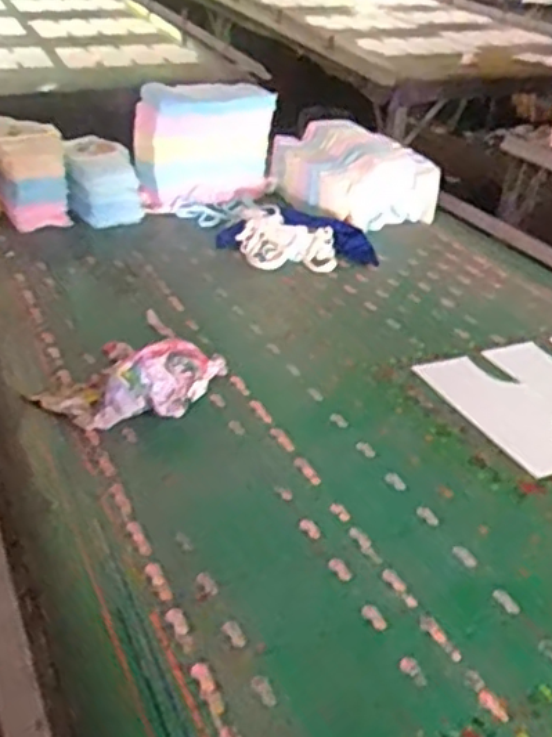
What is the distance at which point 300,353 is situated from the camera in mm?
1357

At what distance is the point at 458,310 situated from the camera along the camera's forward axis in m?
1.494

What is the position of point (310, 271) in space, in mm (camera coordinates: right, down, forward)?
(69, -196, 1599)

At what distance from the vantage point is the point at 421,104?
2640mm

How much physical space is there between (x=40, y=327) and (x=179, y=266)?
0.328 meters

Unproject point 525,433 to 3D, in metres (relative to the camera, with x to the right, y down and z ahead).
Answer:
(0.364, 0.095, 1.177)

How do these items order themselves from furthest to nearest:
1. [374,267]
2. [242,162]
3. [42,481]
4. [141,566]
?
[242,162]
[374,267]
[42,481]
[141,566]

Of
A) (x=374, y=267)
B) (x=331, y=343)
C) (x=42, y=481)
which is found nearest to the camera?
(x=42, y=481)

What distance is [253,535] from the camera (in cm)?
96.2

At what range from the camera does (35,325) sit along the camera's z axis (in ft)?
4.484

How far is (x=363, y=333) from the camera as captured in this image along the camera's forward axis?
141.7cm

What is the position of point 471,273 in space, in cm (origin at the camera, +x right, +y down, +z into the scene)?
(39.7, -19.5, 162.9)

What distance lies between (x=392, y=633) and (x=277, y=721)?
162 millimetres

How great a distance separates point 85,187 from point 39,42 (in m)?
1.198

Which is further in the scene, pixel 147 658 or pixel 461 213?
pixel 461 213

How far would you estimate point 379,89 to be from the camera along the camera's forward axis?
8.430ft

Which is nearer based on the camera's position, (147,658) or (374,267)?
(147,658)

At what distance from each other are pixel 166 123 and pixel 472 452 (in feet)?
3.304

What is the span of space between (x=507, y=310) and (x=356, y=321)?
291 millimetres

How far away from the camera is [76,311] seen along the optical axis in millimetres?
1389

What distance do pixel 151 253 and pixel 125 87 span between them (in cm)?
117.5

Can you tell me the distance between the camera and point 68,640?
852 millimetres

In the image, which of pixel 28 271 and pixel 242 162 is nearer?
pixel 28 271
